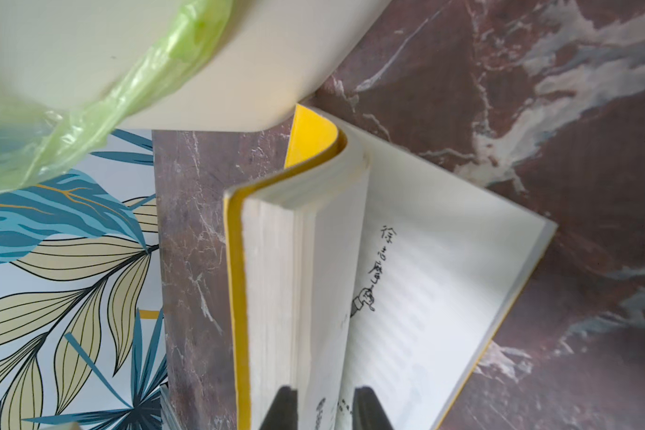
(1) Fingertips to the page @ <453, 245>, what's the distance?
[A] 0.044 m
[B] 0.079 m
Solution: [B]
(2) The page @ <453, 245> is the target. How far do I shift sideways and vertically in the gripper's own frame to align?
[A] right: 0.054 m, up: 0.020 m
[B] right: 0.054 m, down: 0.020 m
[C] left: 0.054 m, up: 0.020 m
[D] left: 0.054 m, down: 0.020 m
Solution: [A]
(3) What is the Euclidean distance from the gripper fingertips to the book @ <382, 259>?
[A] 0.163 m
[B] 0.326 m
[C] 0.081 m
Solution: [C]
